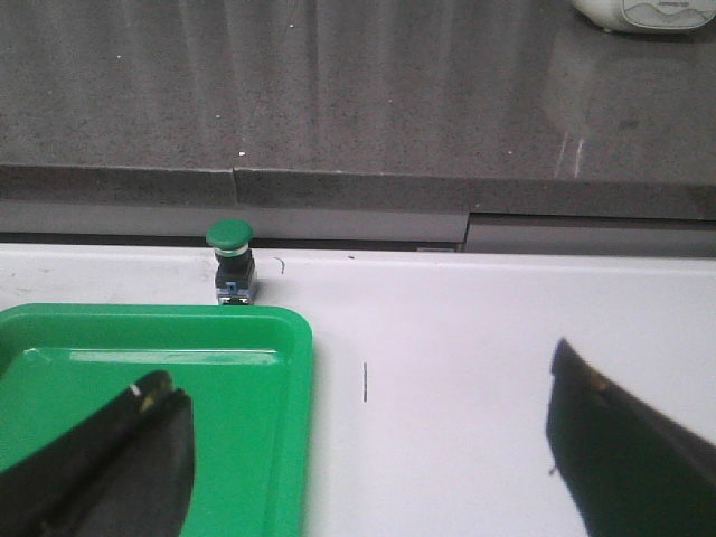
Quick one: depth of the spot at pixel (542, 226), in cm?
55 cm

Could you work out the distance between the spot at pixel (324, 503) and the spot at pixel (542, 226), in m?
0.34 m

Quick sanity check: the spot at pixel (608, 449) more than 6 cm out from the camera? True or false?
true

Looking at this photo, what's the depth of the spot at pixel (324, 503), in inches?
14 in

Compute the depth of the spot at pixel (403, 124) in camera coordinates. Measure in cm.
58 cm

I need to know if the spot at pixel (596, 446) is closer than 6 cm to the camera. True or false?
false

